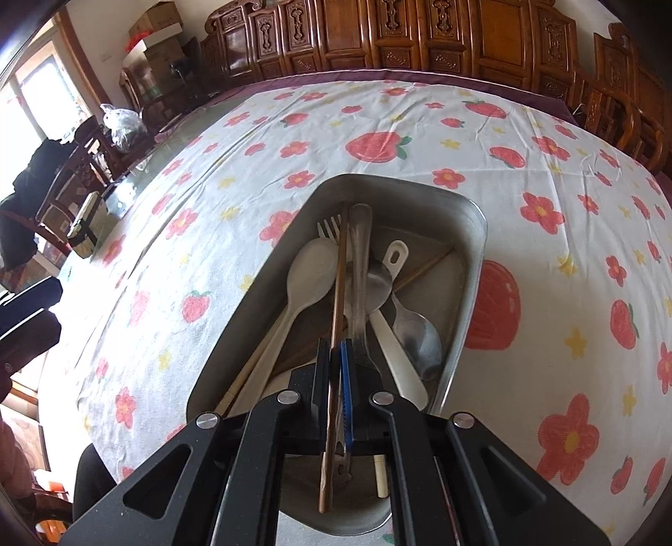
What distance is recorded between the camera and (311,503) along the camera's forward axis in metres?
0.121

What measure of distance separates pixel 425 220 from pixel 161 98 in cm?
179.3

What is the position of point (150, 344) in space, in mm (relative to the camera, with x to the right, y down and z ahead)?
(-186, 62, 209)

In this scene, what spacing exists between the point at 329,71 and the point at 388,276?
4.248 feet

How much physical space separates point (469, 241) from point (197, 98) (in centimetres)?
184.7

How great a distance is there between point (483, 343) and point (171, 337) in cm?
26.3

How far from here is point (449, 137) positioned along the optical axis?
10.89 inches

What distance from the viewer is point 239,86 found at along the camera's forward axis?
1191mm

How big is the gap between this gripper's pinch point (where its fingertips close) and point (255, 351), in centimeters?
5.5

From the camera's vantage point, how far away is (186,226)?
11.42 inches

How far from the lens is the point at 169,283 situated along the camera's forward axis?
0.244 m

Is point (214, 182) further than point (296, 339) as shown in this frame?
Yes

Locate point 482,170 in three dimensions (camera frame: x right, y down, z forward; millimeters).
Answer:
(165, -126, 235)

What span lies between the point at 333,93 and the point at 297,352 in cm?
51.4

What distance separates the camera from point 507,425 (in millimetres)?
120

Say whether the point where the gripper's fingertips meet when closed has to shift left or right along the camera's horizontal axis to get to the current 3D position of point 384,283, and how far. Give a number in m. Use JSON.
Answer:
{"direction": "right", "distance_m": 0.033}

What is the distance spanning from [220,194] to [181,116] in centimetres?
136.5

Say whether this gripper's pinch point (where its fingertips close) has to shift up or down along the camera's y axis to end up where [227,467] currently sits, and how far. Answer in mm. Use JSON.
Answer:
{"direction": "down", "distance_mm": 17}

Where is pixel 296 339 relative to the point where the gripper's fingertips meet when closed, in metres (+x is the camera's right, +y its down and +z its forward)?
(-0.027, 0.002, 0.045)

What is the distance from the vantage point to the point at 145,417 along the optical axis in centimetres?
17.0

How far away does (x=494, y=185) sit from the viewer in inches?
8.66

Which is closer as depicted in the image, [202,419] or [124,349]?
[202,419]

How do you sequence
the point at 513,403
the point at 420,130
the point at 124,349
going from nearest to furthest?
the point at 513,403 < the point at 124,349 < the point at 420,130

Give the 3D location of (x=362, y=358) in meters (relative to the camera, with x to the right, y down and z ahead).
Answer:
(0.016, 0.043, 0.144)

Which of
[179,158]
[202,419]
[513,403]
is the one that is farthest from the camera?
[179,158]

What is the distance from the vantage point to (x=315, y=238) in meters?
0.191

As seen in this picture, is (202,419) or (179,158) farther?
(179,158)
